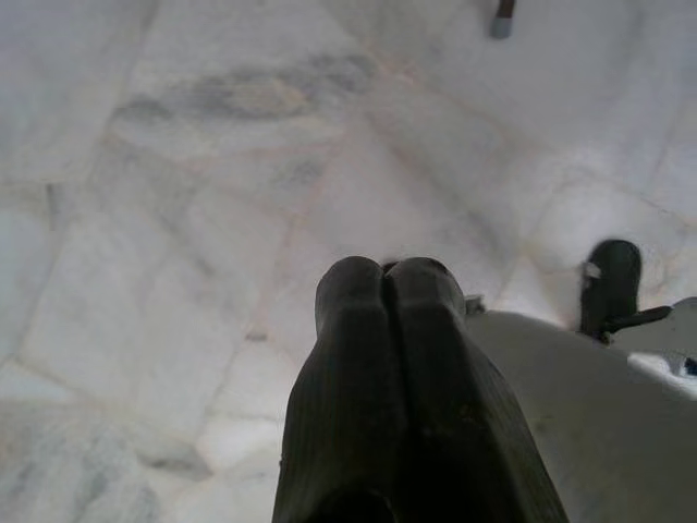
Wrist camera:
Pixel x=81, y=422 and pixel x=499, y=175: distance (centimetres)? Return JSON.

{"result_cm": 71.6}

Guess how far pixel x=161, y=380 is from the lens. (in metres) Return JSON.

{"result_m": 0.655}

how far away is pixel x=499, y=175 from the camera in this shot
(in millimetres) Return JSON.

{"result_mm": 592}

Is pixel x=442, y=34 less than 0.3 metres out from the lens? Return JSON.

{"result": false}

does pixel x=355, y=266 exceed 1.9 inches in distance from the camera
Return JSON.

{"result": true}

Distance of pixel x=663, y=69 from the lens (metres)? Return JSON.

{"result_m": 0.569}

